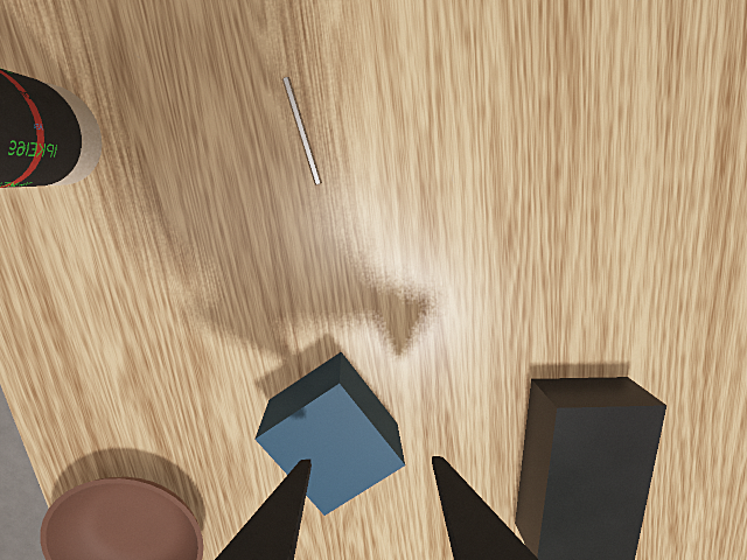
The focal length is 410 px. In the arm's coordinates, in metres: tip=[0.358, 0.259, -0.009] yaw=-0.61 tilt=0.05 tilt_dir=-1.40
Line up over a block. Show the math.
Block: pixel (332, 433)
Going straight down, the gripper lands at: (369, 425)
Offset right in the image: about -0.018 m
Offset up in the image: about -0.004 m
Image right, in the arm's axes = (cos(yaw), sin(yaw)) = (cos(-0.61), sin(-0.61)) = (0.820, -0.573)
Image up, in the arm's axes = (-sin(yaw), cos(yaw)) = (0.573, 0.820)
Move = offset right * image right + offset up * image up = -0.018 * (0.820, -0.573) + (-0.004) * (0.573, 0.820) = (-0.017, 0.007) m
Goal = tip + move = (0.358, 0.259) + (-0.017, 0.007) = (0.341, 0.266) m
Distance to move = sqrt((-0.017)^2 + 0.007^2) = 0.018 m
Lined up already (within 0.02 m)? 0.018 < 0.02, so yes
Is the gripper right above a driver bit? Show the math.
Driver bit: pixel (301, 130)
Going straight down, the gripper lands at: (369, 425)
Offset right in the image: about -0.027 m
Offset up in the image: about 0.137 m
Image right, in the arm's axes = (cos(yaw), sin(yaw)) = (cos(-0.61), sin(-0.61)) = (0.820, -0.573)
Image up, in the arm's axes = (-sin(yaw), cos(yaw)) = (0.573, 0.820)
Move = offset right * image right + offset up * image up = -0.027 * (0.820, -0.573) + 0.137 * (0.573, 0.820) = (0.056, 0.128) m
Goal = tip + move = (0.358, 0.259) + (0.056, 0.128) = (0.414, 0.387) m
Distance to move = sqrt(0.056^2 + 0.128^2) = 0.140 m
Lined up (within 0.02 m)? 0.140 >= 0.02, so no
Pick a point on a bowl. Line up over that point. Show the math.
Bowl: pixel (120, 523)
Going straight down, the gripper lands at: (369, 425)
Offset right in the image: about -0.145 m
Offset up in the image: about -0.078 m
Image right, in the arm's axes = (cos(yaw), sin(yaw)) = (cos(-0.61), sin(-0.61)) = (0.820, -0.573)
Image up, in the arm's axes = (-sin(yaw), cos(yaw)) = (0.573, 0.820)
Move = offset right * image right + offset up * image up = -0.145 * (0.820, -0.573) + (-0.078) * (0.573, 0.820) = (-0.164, 0.019) m
Goal = tip + move = (0.358, 0.259) + (-0.164, 0.019) = (0.194, 0.278) m
Distance to move = sqrt((-0.164)^2 + 0.019^2) = 0.165 m
Lined up already (within 0.02 m)? 0.165 >= 0.02, so no
